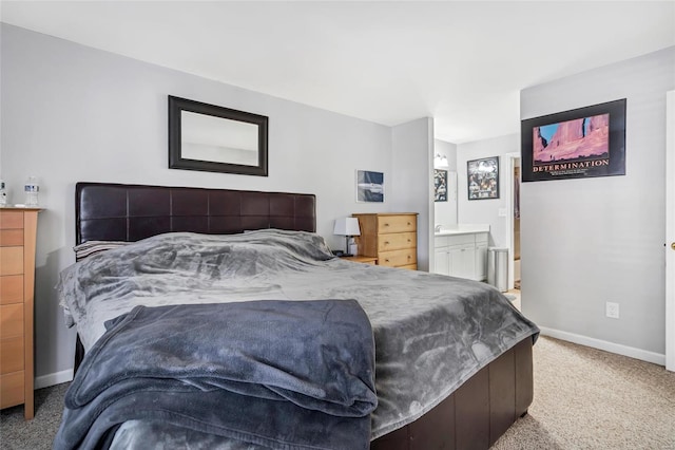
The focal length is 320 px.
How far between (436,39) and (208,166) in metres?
2.10

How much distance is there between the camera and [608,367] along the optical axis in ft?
8.00

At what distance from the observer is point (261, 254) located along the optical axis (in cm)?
232

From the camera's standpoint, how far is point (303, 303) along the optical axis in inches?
45.7

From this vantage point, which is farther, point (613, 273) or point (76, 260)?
point (613, 273)

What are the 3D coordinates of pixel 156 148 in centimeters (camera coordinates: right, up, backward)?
(-148, 63, -265)

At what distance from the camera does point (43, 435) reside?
5.64 feet

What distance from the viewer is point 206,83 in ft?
9.53

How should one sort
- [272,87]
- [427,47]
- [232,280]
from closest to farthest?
[232,280]
[427,47]
[272,87]

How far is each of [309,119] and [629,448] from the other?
3.50m

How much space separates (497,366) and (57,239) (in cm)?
289

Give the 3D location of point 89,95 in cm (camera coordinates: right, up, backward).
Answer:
(-183, 95, -237)

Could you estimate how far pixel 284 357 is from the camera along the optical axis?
0.83 metres

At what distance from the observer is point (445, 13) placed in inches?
79.3

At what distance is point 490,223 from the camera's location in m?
5.18

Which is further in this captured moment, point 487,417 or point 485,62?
point 485,62

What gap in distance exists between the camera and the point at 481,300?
1.64 m

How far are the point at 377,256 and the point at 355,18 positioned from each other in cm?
234

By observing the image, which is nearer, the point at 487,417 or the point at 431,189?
the point at 487,417

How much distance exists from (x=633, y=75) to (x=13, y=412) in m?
4.95

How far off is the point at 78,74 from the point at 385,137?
327cm

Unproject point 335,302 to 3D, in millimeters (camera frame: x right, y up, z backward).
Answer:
(-6, -281, -1172)

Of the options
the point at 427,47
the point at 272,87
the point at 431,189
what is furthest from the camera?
the point at 431,189
